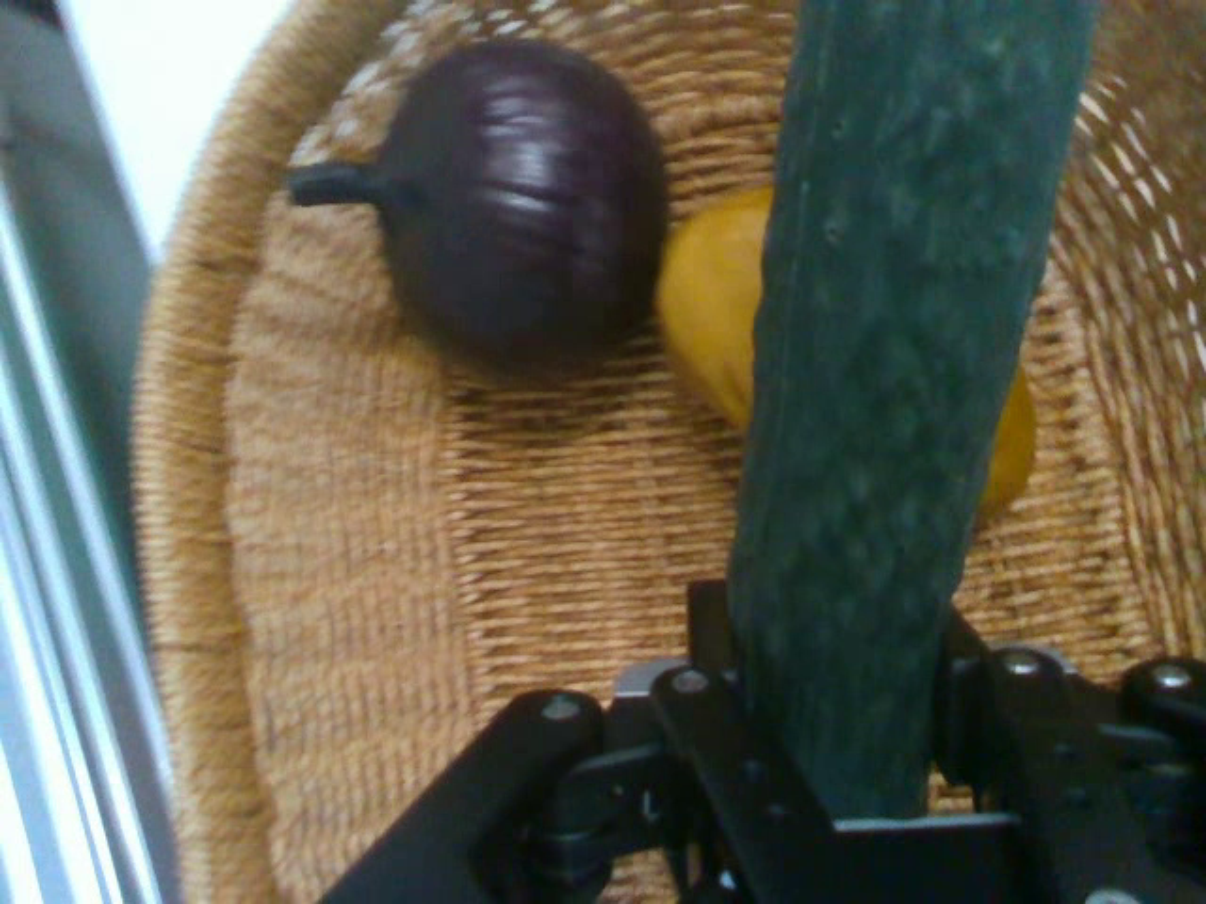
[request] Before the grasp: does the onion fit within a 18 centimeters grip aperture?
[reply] Yep
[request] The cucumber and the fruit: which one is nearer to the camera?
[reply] The cucumber
